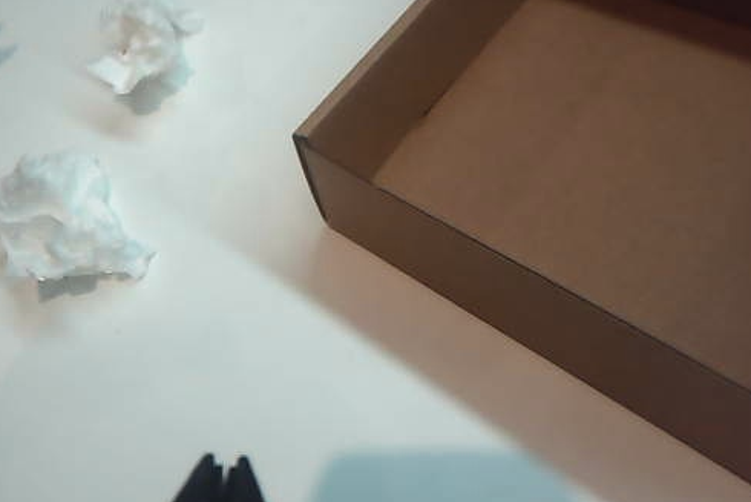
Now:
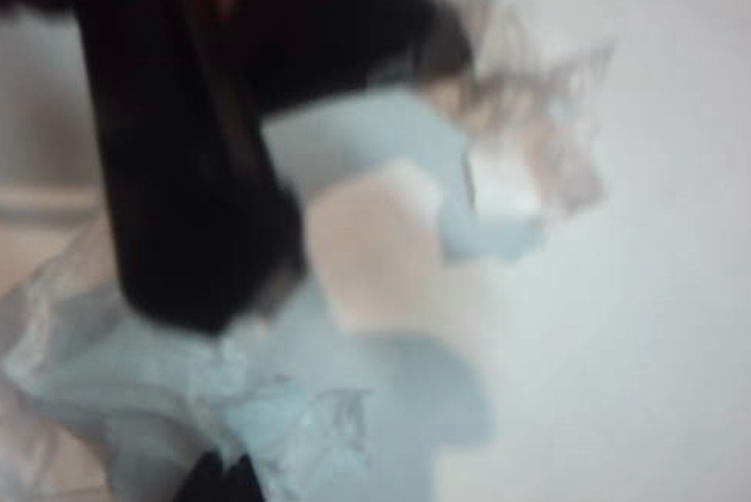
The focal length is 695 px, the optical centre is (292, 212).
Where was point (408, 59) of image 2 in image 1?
moved
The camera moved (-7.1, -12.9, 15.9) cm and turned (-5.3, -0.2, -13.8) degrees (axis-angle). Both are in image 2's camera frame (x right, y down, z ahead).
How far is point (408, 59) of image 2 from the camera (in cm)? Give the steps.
In image 1: it moved, so can't triangulate
Depth by eye ≈ 15.1 cm
